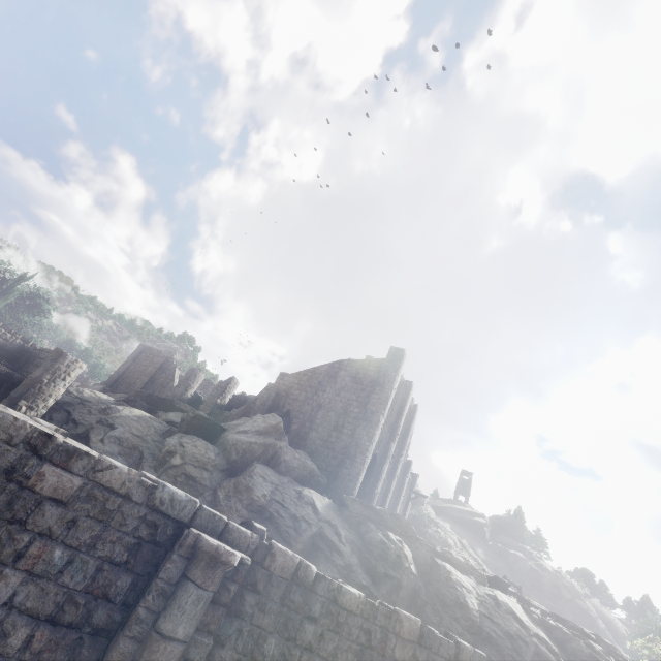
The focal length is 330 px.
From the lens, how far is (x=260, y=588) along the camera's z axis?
6.05 m

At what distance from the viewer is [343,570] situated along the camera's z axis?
14508mm

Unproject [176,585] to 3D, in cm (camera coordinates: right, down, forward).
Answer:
(-241, 397, 515)

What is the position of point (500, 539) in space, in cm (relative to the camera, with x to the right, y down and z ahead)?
(3647, 4489, 7094)

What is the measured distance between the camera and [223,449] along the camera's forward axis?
742 inches

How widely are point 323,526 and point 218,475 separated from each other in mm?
5961

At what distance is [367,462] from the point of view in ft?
77.0

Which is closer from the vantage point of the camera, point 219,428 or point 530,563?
point 219,428

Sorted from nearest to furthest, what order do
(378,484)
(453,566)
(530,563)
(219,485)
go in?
(219,485)
(453,566)
(378,484)
(530,563)

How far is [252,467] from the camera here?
1700 cm

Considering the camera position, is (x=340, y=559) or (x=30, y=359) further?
(x=30, y=359)

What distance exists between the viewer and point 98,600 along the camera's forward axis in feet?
16.2

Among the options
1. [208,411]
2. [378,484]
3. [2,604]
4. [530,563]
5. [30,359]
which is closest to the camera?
[2,604]

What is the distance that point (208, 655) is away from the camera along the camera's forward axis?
17.9 ft

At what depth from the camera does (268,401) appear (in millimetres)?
28359

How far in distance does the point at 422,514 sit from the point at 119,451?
128 feet

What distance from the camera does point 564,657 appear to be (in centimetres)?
1544

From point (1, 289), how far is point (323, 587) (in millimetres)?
45237

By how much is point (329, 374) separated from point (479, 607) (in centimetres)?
1755

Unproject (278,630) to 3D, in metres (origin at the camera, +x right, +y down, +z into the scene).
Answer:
(-0.96, 5.50, 6.06)

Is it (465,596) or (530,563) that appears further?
(530,563)

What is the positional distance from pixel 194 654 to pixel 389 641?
425 cm

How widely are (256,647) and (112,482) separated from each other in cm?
386
